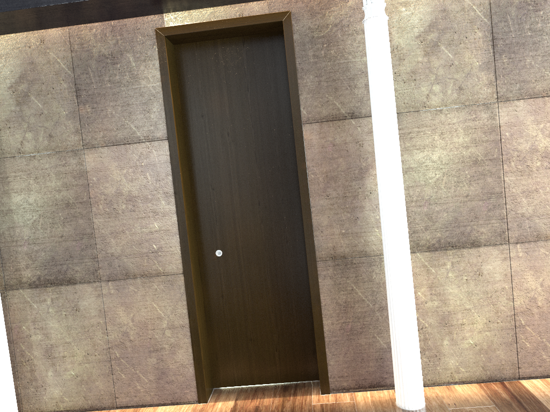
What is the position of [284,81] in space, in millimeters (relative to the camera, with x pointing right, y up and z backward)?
(72, 957, -3649)

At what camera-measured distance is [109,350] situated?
11.9 ft

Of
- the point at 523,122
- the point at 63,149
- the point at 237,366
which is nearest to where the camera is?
the point at 523,122

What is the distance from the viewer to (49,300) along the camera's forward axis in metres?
3.64

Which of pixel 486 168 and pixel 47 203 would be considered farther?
pixel 47 203

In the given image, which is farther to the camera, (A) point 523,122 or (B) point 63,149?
(B) point 63,149

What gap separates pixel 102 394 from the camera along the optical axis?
3.66 meters

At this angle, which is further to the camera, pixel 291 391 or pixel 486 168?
pixel 291 391

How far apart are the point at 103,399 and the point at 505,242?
322 centimetres

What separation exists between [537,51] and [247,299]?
276 centimetres

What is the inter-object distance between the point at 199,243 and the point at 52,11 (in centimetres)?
192

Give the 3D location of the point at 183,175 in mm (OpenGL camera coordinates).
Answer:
(-687, 229, -3594)

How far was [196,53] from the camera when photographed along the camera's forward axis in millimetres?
3680

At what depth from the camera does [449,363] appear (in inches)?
137

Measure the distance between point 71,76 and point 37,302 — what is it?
1724 millimetres

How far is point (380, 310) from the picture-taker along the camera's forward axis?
348 centimetres

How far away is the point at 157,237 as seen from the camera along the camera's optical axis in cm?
355

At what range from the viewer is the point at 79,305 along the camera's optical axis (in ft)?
11.9

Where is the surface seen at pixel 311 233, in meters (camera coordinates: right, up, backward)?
(0.27, -0.20, -3.47)

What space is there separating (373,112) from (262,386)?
229 centimetres

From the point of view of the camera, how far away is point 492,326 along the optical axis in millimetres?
3433

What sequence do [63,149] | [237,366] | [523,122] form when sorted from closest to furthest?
1. [523,122]
2. [63,149]
3. [237,366]

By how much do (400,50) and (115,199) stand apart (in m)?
2.33
